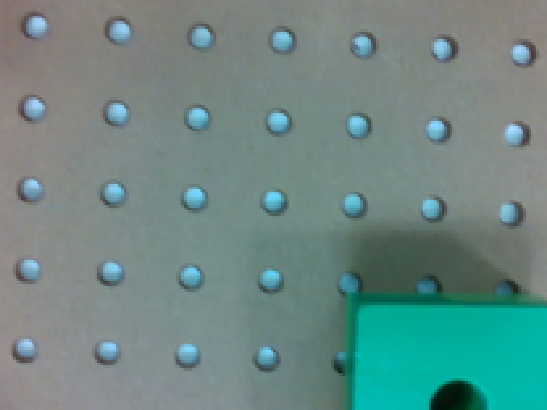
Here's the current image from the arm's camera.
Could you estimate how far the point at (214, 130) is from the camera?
10.0 inches or so.
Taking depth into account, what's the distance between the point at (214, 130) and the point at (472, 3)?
About 3.5 inches, straight-line.
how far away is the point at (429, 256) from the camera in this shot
It's roughly 10.1 inches from the lens.
